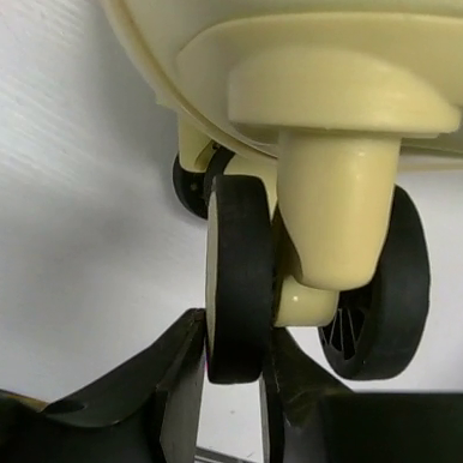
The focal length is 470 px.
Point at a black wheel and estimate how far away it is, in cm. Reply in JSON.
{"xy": [239, 251], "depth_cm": 10.8}
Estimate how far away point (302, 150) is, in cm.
9.4
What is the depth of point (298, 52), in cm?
8.3
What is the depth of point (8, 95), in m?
0.245
